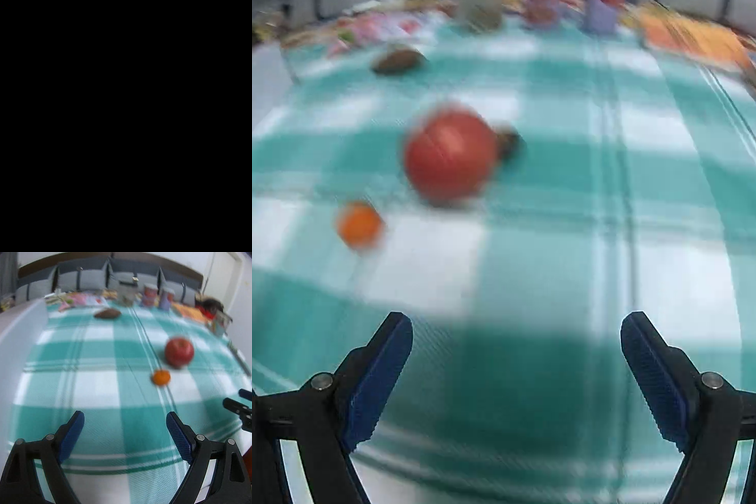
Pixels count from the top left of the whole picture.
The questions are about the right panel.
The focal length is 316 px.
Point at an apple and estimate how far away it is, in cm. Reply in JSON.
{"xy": [450, 158], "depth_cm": 18.7}
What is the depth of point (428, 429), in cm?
13.9
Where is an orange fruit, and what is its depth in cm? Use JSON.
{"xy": [360, 224], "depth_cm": 19.5}
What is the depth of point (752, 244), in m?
0.198
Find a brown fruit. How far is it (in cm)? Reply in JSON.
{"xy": [398, 59], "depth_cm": 34.7}
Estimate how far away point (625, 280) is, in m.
0.188
